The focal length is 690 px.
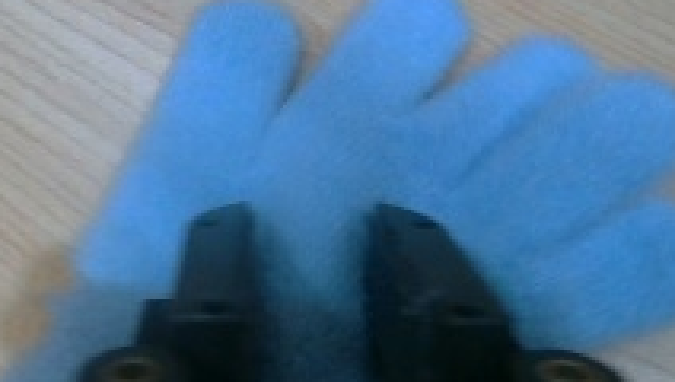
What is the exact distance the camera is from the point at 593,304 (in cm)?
9.9

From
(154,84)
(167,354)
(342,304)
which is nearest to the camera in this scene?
(167,354)

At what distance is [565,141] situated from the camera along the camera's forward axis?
107mm

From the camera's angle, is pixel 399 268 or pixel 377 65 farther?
pixel 377 65

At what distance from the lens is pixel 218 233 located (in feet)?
0.300

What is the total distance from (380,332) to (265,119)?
1.57 inches

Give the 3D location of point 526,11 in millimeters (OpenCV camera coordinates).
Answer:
(36, -35, 143)

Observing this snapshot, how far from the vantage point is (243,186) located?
104mm

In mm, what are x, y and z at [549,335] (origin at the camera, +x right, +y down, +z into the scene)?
(28, 20, 98)

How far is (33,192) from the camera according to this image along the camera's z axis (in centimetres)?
11.4

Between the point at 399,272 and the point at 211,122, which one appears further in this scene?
the point at 211,122

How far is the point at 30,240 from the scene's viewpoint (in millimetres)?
111

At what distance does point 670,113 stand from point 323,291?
58 mm

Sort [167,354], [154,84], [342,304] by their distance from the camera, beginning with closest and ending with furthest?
[167,354], [342,304], [154,84]

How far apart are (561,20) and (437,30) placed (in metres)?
0.036

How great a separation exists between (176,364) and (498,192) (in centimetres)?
5.7

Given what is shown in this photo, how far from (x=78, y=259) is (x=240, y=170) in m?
0.028

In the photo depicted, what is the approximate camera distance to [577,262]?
0.101 m

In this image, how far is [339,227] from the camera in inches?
3.98

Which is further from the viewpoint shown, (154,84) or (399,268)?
(154,84)

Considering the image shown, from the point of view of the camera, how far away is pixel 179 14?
132 millimetres

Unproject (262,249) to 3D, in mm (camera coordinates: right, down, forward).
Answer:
(-11, 8, 98)
